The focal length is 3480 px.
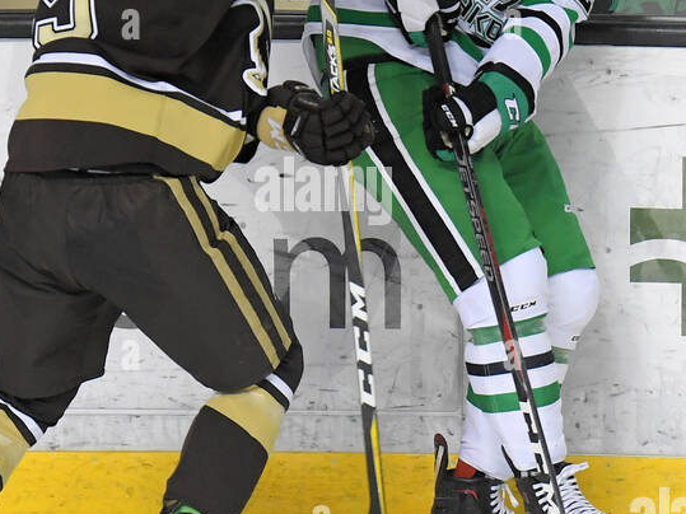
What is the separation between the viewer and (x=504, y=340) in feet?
19.4

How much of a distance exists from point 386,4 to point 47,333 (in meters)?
1.16

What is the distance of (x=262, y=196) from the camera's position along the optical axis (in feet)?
22.3

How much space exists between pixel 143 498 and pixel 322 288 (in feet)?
1.77

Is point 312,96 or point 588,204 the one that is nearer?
point 312,96

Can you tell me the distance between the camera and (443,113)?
234 inches

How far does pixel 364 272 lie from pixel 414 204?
2.15ft

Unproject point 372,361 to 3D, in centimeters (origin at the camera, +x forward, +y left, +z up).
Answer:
(632, -5, -19)

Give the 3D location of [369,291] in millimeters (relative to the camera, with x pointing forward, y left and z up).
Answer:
(6801, -52, -68)

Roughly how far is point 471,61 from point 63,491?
1.19 m

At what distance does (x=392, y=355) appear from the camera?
6806 mm

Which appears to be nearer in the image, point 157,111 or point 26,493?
point 157,111

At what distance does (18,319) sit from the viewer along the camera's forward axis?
17.8 ft

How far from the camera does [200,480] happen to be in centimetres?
528

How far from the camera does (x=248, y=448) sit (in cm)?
534

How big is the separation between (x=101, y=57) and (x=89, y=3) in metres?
0.09

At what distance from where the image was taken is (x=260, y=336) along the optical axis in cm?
530

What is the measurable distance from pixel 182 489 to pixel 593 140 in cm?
175

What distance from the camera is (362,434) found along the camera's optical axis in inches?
258

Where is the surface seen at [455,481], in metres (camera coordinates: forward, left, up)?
(6.40, -0.21, -0.41)

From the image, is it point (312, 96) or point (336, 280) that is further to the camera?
point (336, 280)
